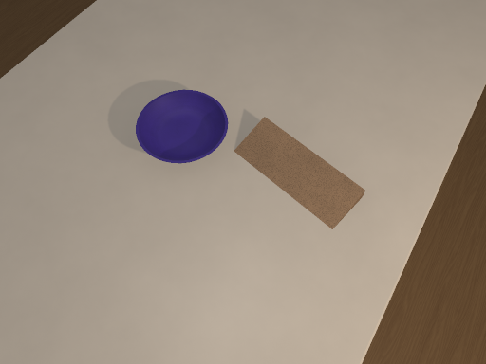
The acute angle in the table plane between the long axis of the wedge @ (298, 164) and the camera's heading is 46°.
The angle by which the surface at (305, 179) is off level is 17°.
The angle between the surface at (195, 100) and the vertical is 43°.
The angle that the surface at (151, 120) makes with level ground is 42°.
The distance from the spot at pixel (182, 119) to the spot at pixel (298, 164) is 6 in.
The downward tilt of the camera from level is 60°.
